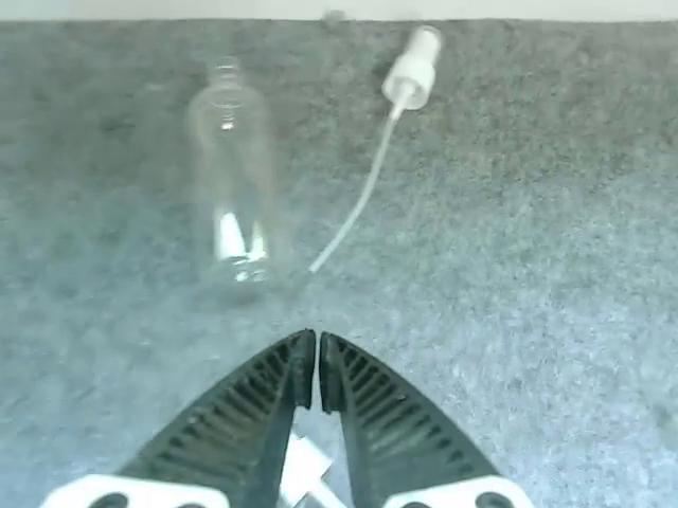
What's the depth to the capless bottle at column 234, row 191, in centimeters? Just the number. 24.7
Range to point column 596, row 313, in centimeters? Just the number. 22.7
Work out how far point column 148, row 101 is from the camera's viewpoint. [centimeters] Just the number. 26.2
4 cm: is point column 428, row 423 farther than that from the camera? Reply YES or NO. YES.
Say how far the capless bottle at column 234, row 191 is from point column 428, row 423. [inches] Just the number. 7.2
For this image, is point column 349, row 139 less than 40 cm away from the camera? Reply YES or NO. YES.
